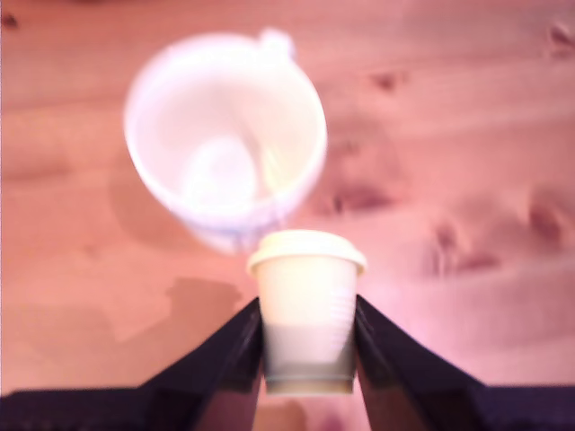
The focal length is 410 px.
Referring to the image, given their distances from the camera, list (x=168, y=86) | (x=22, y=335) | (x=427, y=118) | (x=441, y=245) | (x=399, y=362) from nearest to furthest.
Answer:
(x=399, y=362) < (x=168, y=86) < (x=22, y=335) < (x=441, y=245) < (x=427, y=118)

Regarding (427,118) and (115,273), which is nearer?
(115,273)

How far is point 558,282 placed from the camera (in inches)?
9.83

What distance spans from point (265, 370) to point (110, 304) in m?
0.14

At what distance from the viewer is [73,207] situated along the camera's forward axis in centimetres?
23.8

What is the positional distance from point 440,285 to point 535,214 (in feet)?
0.27

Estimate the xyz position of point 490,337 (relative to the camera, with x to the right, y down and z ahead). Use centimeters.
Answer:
(11.7, 7.0, 23.6)

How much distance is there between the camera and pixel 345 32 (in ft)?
0.96

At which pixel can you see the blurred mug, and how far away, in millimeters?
(224, 135), 247 millimeters

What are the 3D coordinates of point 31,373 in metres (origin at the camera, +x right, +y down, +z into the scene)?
(-0.131, 0.082, 0.211)

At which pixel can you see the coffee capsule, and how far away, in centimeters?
(307, 304), 11.0 centimeters

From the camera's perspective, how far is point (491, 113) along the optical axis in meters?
0.28

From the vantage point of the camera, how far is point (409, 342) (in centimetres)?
9.7

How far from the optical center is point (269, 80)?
193 millimetres

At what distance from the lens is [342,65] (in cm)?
28.3

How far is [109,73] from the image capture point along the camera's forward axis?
10.49 inches

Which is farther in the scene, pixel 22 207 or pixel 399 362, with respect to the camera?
pixel 22 207

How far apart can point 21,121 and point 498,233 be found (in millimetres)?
302

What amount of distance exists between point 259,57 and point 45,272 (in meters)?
0.16
